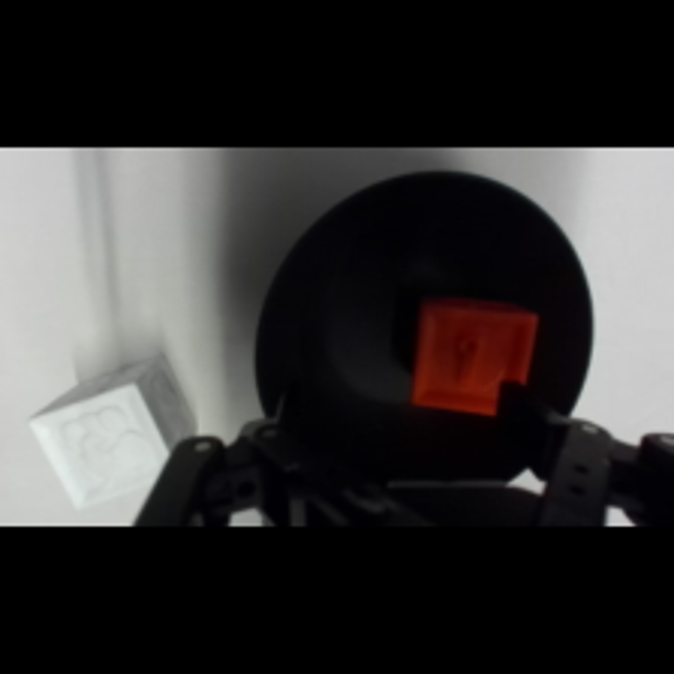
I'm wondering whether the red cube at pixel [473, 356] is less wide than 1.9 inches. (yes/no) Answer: No.
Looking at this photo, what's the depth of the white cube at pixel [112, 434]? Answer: 7.1 inches.
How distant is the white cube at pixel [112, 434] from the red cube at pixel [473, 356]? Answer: 7.4 inches.
